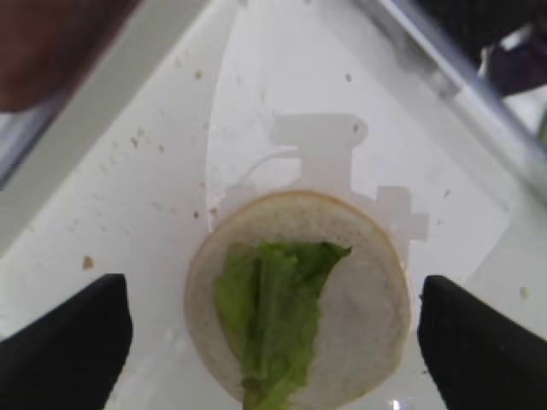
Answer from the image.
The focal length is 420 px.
Q1. Side of the bun with respect to the end effector: left or right?
A: left
B: right
A1. B

Q2. What's the fingertip-to-target distance if the target is the leaf?
A: 0.067 m
B: 0.037 m
A2. B

Q3. By how much should the gripper move forward to bring its tips level with the bun?
A: 0.045 m
B: 0.031 m
A3. A

